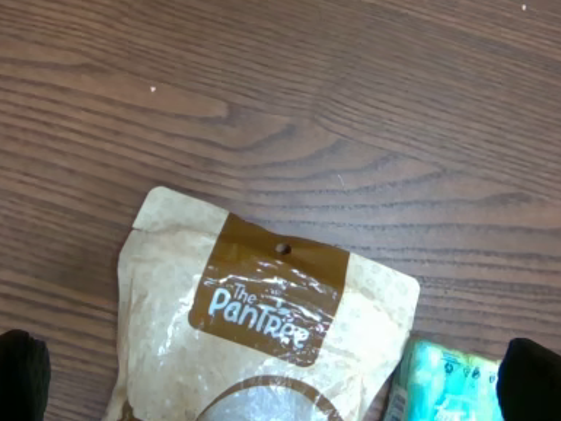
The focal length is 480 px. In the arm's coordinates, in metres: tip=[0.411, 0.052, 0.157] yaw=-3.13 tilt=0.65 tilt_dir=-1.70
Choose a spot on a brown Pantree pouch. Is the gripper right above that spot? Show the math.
Brown Pantree pouch: at (265, 316)
Spot straight below the gripper: (238, 313)
Error right in the picture: about 0.014 m
Error up in the picture: about -0.001 m
Picture right, in the arm's axes = (cos(yaw), sin(yaw)) = (cos(-3.13), sin(-3.13)) = (-1.000, -0.012)
Picture up, in the arm's axes = (-sin(yaw), cos(yaw)) = (0.012, -1.000)
Move = error right * picture right + error up * picture up = 0.014 * (-1.000, -0.012) + (-0.001) * (0.012, -1.000) = (-0.014, 0.001) m
Target = tip + move = (0.411, 0.052) + (-0.014, 0.001) = (0.397, 0.053) m
Distance to move = sqrt((-0.014)^2 + 0.001^2) = 0.014 m
Lined up (within 0.02 m)? 0.014 < 0.02, so yes
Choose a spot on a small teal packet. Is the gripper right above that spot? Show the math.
Small teal packet: at (445, 418)
Spot straight below the gripper: (238, 313)
Error right in the picture: about 0.101 m
Error up in the picture: about -0.050 m
Picture right, in the arm's axes = (cos(yaw), sin(yaw)) = (cos(-3.13), sin(-3.13)) = (-1.000, -0.012)
Picture up, in the arm's axes = (-sin(yaw), cos(yaw)) = (0.012, -1.000)
Move = error right * picture right + error up * picture up = 0.101 * (-1.000, -0.012) + (-0.050) * (0.012, -1.000) = (-0.102, 0.049) m
Target = tip + move = (0.411, 0.052) + (-0.102, 0.049) = (0.309, 0.101) m
Distance to move = sqrt((-0.102)^2 + 0.049^2) = 0.113 m
Lined up (within 0.02 m)? 0.113 >= 0.02, so no
